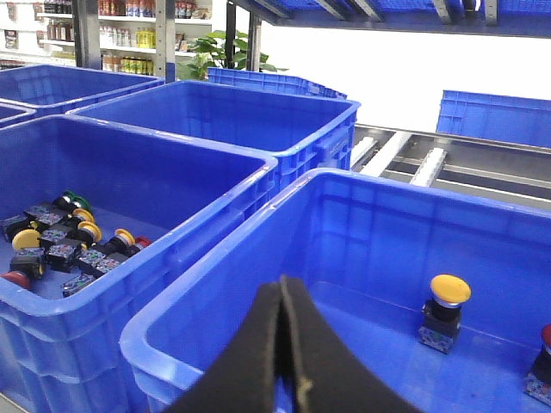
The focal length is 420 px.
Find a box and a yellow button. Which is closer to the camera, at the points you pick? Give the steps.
Box: at (366, 241), depth ≈ 50.5 cm
Yellow button: at (450, 288), depth ≈ 43.2 cm
Comparison: 43.2 < 50.5
Answer: yellow button
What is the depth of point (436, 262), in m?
0.472
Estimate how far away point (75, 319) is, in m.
0.295
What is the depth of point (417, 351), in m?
0.460
